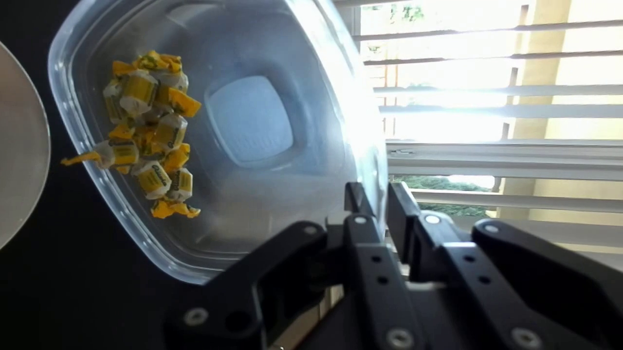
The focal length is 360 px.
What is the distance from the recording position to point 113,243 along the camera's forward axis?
414 mm

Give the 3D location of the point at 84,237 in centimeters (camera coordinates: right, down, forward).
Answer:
(-24.0, 6.5, 37.6)

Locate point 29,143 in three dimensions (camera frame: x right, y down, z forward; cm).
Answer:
(-21.3, -2.5, 26.9)

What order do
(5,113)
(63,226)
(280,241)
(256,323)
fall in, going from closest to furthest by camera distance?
1. (256,323)
2. (280,241)
3. (5,113)
4. (63,226)

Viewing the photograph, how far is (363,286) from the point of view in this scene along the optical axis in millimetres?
87

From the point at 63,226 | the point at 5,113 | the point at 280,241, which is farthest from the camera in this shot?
the point at 63,226

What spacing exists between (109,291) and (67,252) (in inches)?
3.12

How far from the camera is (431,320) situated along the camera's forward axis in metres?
0.084

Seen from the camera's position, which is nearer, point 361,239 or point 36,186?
point 361,239

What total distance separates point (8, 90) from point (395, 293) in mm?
313

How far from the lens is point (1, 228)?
0.261 m

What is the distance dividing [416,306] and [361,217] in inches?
1.75

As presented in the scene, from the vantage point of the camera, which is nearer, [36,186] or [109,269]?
[36,186]

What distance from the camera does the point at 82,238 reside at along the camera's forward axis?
374 mm

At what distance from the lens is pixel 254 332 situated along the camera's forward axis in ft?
0.283

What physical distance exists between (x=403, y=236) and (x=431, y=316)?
56 mm

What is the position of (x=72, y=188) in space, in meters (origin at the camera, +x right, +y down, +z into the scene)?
(-0.241, 0.012, 0.358)

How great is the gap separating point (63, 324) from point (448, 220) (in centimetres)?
39.3

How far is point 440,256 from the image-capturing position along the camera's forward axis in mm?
104

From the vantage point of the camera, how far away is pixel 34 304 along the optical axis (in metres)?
0.324

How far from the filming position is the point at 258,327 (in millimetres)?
86
